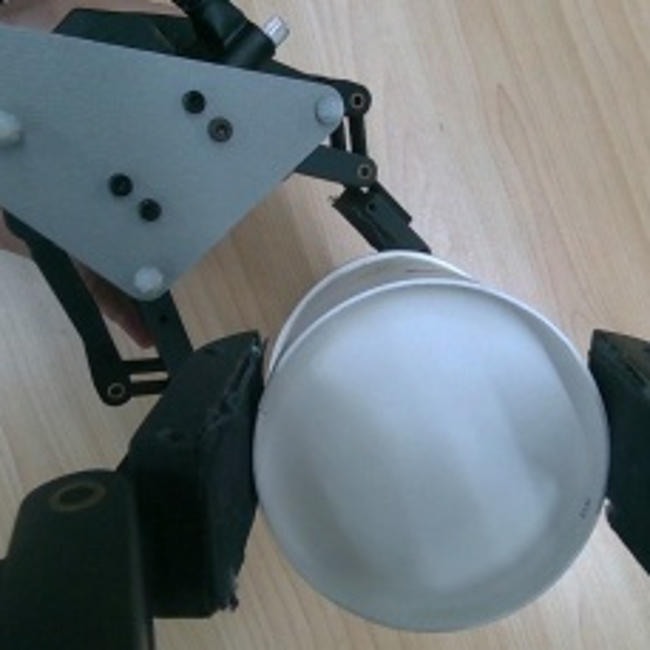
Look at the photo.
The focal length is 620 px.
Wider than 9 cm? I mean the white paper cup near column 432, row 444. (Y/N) N
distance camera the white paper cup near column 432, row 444 3.5 in
